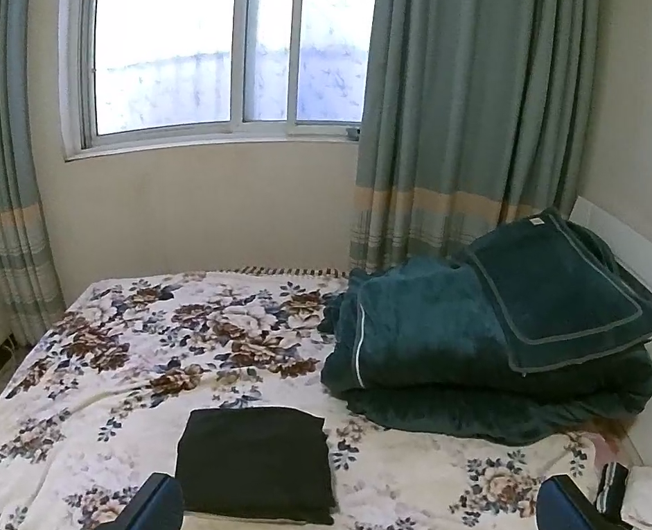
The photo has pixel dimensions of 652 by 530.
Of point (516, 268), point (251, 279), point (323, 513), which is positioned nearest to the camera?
point (323, 513)

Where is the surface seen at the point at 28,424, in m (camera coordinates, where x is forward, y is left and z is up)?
(0.863, 0.792, -0.358)

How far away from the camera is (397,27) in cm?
130.2

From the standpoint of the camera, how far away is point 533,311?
88.0 cm

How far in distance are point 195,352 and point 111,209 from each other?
98.6 cm

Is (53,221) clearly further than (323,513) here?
Yes

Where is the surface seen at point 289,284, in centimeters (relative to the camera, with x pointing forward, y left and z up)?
(149.2, 12.8, -6.5)

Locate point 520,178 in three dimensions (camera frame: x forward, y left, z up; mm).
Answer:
(1495, -721, 358)

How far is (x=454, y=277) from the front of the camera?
43.24 inches

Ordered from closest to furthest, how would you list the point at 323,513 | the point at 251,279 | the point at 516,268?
1. the point at 323,513
2. the point at 516,268
3. the point at 251,279

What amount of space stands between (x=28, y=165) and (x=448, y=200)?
1.860m

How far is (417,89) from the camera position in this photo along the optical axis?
141.0 centimetres

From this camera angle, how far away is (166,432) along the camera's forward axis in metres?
0.884

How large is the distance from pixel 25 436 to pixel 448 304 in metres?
1.121

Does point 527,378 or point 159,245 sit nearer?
point 527,378

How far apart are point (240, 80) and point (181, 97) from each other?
305 millimetres

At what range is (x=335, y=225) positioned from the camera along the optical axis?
174.0 centimetres

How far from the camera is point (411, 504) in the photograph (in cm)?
73.1

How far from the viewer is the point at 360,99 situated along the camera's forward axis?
5.538ft

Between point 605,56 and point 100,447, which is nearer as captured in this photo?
point 100,447

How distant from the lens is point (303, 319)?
4.260 feet

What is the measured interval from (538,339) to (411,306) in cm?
31.5

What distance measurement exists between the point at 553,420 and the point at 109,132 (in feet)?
6.872
